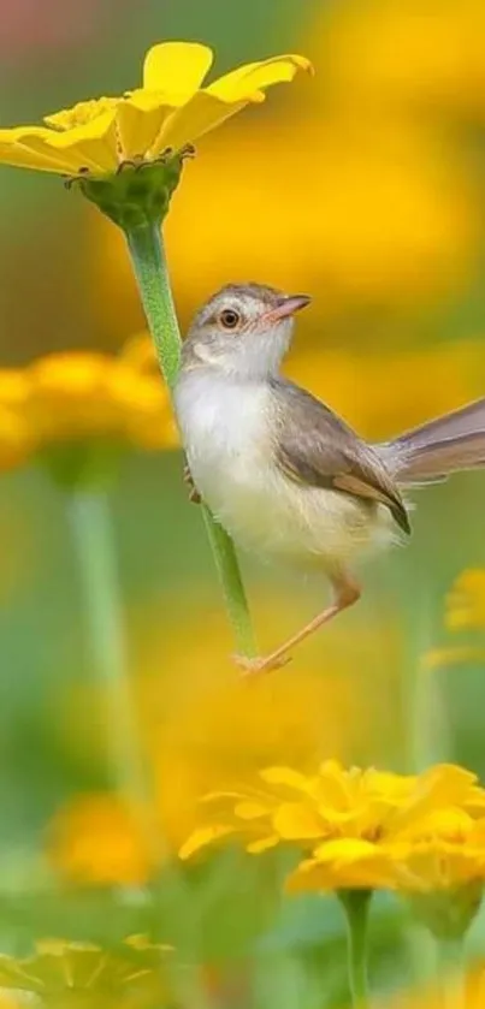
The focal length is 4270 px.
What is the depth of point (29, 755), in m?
1.355
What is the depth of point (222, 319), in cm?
101.9
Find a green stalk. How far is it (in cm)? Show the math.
Pixel: (167, 362)
Edges: (139, 225), (250, 654)
Size in the image = √((250 − 139)² + (654 − 225)²) = 443 px
Actual size ≈ 9.3 cm
Distance = focal length × actual size ÷ size in the image = 4270 × 9.3 ÷ 443 = 89.6 cm
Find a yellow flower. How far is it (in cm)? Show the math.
Pixel: (98, 401)
Edges: (31, 386), (171, 419)
Size in the image = √((171 − 31)² + (419 − 386)²) = 144 px
Actual size ≈ 3.7 cm
Distance = focal length × actual size ÷ size in the image = 4270 × 3.7 ÷ 144 = 109.7 cm
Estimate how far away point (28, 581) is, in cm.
161.7
